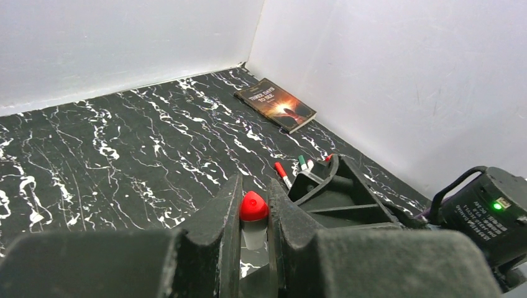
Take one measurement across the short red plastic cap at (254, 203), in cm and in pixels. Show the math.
True span ≈ 1.2 cm
Edge pixels: (254, 192), (254, 220)
Span in the image = 220 - 192 = 28 px
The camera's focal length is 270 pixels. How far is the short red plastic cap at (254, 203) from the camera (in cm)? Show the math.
Depth = focal length * true span / span in the image = 270 * 1.2 / 28 = 11.6 cm
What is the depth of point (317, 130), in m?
0.78
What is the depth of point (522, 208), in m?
0.17
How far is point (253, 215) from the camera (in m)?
0.11
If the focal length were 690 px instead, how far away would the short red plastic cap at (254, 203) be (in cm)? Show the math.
Depth = focal length * true span / span in the image = 690 * 1.2 / 28 = 29.6 cm
